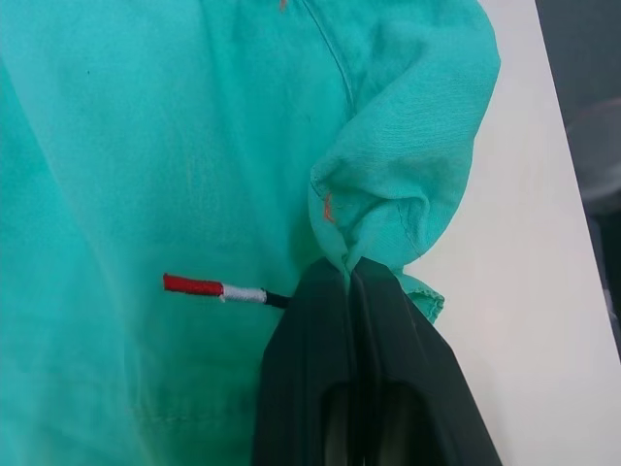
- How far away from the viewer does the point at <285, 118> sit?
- 10.9 cm
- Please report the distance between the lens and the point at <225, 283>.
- 8.7 cm
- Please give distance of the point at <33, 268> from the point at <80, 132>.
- 3.6 cm
